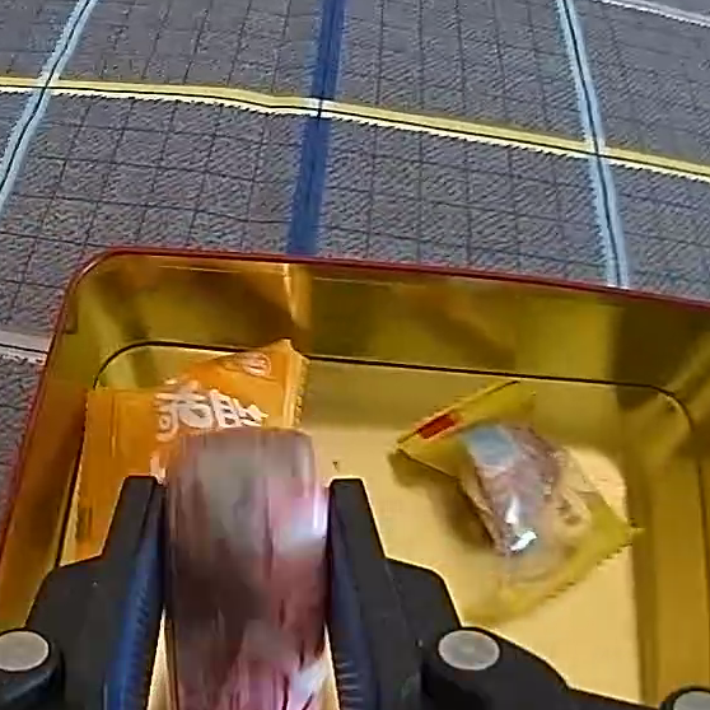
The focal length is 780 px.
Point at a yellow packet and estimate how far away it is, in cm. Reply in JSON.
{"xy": [134, 429], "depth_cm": 17.6}
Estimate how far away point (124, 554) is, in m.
0.095
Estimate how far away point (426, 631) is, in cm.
8.0
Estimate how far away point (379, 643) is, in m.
0.078
